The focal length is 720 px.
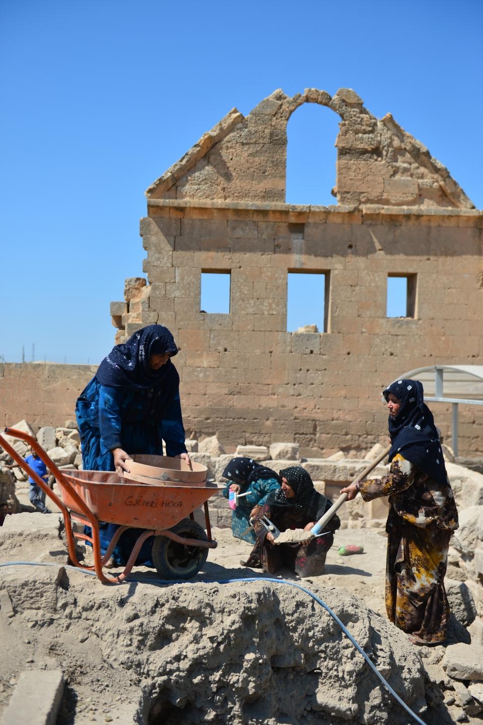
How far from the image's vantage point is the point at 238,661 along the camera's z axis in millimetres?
3566

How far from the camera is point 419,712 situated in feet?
12.8

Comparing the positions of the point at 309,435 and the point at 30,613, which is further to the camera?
the point at 309,435

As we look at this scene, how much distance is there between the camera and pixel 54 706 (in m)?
2.96

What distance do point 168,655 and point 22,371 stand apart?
10.6 metres

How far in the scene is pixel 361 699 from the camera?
148 inches

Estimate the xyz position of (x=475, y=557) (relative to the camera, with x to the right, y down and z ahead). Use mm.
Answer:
(1738, 1454, 5352)

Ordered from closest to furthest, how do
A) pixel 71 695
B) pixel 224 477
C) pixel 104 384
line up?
pixel 71 695
pixel 104 384
pixel 224 477

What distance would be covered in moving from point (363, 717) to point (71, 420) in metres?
10.1

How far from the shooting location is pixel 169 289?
11891 millimetres

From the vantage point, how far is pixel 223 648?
3520 mm

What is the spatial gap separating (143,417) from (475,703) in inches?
103

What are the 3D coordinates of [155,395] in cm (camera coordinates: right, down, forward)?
(-54, 21, 452)

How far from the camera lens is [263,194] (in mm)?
11984

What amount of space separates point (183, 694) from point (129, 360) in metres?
1.89

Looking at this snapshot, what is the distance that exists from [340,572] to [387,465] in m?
3.56

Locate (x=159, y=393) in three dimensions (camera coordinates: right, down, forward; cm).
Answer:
(-51, 19, 453)

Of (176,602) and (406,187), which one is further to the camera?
(406,187)

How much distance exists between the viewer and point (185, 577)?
13.4 ft

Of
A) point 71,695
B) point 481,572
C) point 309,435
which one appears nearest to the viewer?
point 71,695

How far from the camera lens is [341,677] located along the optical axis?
12.3 feet

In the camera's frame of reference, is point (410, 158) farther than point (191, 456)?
Yes

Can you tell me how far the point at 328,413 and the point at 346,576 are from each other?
6137 millimetres
